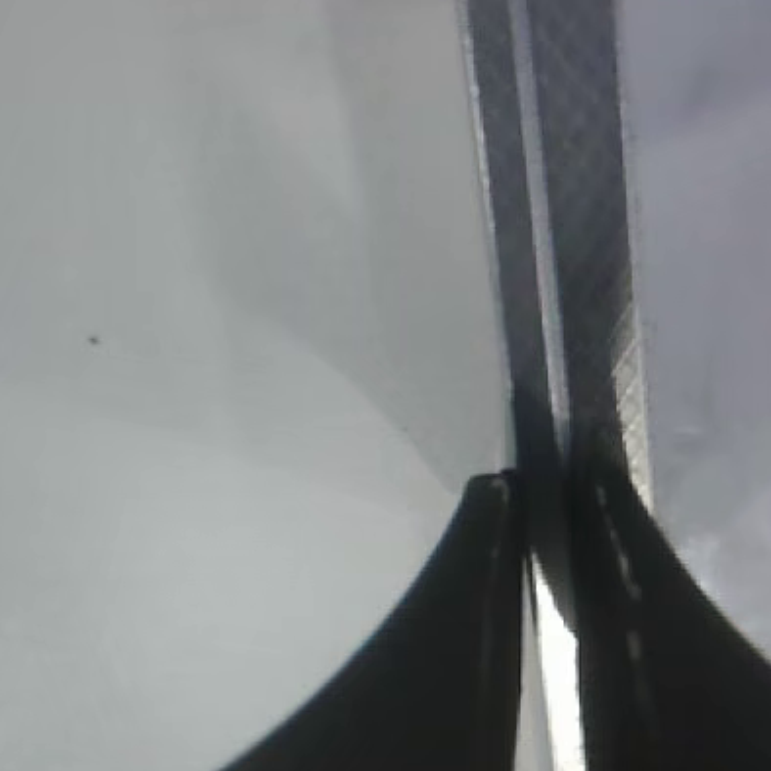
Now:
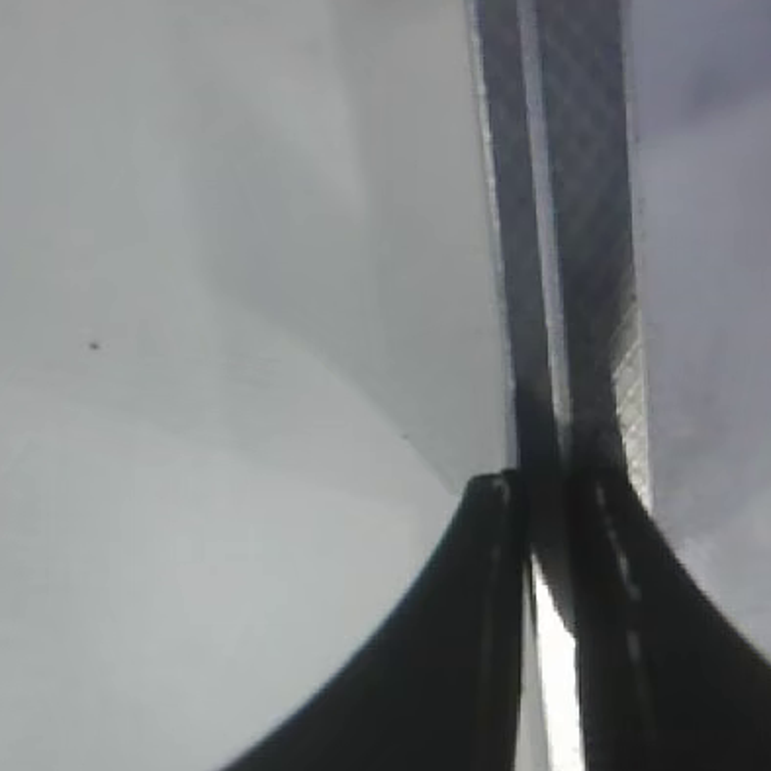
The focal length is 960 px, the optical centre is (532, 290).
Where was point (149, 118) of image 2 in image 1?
[146, 117]
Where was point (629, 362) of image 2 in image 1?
[626, 361]
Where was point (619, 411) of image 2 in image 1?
[618, 409]
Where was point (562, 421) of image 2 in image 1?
[560, 420]
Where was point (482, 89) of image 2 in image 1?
[477, 87]
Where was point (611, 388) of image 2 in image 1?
[609, 386]
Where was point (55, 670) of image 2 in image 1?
[56, 666]
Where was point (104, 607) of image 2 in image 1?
[104, 604]
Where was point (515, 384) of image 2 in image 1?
[513, 384]
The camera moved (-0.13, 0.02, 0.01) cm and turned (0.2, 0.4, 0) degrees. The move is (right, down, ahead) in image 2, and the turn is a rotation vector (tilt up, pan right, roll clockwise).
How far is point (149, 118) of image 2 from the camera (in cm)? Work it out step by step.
In image 1: (146, 117)
Lens distortion: small
With the camera's turn undone = (146, 117) rotated by (-0.2, -0.4, 0) degrees = (138, 120)
Shift in x = 138 - 149 = -11 px
Pixels from centre = 138 - 532 = -394 px
Depth = (focal length × move right - pixels from centre × move ahead) / shift = (960 × (-0.13) - (-394) × 0.01) / (-11) = (-124.8 - (-3.94)) / (-11) = -120.86 / (-11) = 11.0 cm
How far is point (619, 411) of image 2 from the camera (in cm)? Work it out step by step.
In image 1: (618, 409)
Lens distortion: small
With the camera's turn undone = (618, 409) rotated by (-0.2, -0.4, 0) degrees = (611, 412)
Shift in x = 611 - 619 = -8 px, too small to triangulate
Estimated depth ≈ 11.5 cm
